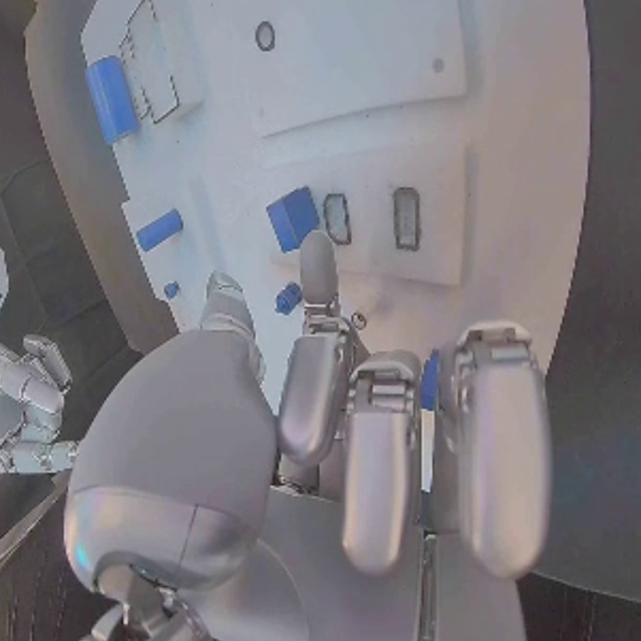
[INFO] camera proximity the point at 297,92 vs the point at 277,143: The point at 297,92
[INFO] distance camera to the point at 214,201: 0.19 meters
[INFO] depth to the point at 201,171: 0.19 meters
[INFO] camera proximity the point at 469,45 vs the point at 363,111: The point at 469,45
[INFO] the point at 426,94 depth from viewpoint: 0.10 meters
